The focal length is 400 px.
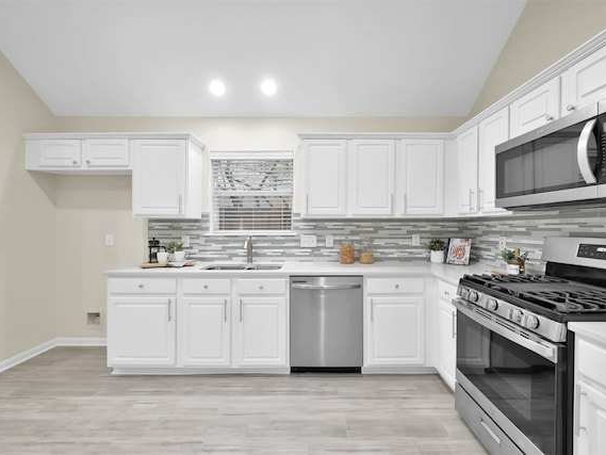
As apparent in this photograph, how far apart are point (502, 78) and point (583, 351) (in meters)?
2.77

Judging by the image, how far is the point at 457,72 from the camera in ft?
12.2

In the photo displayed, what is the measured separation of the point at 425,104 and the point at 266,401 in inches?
124

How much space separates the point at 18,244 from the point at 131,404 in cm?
202

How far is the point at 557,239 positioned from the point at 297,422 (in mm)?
2067

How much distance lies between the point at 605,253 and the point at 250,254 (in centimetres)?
289

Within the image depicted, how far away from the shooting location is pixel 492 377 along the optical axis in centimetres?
217

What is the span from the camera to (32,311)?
13.1 ft

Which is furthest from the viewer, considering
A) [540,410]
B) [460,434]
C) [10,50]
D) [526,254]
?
[10,50]

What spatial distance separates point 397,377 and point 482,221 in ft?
5.58

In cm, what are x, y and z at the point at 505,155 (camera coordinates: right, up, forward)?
(130, 47, 255)

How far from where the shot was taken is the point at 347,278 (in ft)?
11.3

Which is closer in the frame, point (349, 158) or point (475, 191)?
point (475, 191)

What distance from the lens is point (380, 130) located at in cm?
416

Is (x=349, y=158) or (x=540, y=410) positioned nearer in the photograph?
(x=540, y=410)

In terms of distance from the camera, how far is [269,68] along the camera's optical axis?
12.2 feet

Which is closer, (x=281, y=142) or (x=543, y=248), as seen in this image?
(x=543, y=248)

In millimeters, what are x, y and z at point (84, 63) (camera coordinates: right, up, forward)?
(-2018, 1516, 3672)

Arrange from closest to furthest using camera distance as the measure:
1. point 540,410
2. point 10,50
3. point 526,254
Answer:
point 540,410, point 526,254, point 10,50

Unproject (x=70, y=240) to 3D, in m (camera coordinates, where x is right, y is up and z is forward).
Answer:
(-2.51, -0.14, 4.30)

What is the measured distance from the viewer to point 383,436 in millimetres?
2478

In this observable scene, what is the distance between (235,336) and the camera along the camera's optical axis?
344cm

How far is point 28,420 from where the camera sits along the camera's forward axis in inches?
106
